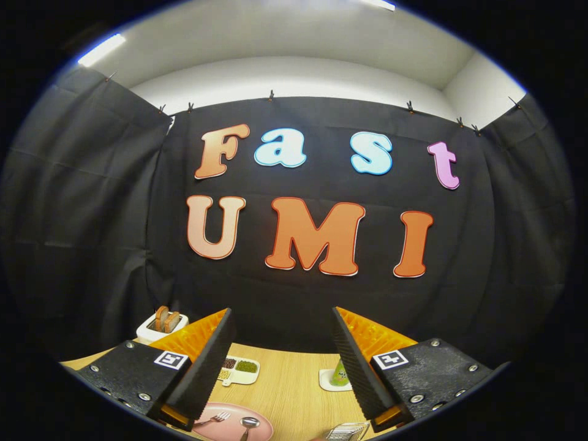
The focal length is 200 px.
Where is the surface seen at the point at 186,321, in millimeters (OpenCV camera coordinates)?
(-338, 365, 490)

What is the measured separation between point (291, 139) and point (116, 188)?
87.9 cm

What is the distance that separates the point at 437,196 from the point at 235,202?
0.865 m

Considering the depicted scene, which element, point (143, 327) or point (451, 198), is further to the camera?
point (451, 198)

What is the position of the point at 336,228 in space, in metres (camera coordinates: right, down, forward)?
(0.158, 0.034, 0.734)

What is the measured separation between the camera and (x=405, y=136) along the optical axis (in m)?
0.746

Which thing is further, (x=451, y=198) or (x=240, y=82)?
(x=240, y=82)

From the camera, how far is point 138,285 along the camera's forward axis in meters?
0.729

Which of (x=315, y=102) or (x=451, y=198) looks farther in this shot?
(x=315, y=102)

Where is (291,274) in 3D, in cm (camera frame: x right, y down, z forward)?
(-0.7, 23.7, 74.1)

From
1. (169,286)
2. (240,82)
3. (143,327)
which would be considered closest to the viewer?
(143,327)

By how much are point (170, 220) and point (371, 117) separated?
1.115 metres

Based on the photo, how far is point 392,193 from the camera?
0.728m

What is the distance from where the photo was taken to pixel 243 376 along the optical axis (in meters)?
0.403

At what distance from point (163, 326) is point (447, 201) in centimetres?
117.1

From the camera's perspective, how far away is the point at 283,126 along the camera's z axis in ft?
2.709

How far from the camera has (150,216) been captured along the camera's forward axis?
33.73 inches

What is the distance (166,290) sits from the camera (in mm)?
809

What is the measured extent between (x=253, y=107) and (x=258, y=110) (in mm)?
42

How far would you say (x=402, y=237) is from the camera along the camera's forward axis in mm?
702

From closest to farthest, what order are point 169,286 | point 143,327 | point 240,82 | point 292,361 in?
point 143,327 < point 292,361 < point 169,286 < point 240,82

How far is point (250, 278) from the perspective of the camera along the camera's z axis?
76.0 centimetres

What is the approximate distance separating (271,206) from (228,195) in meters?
0.199
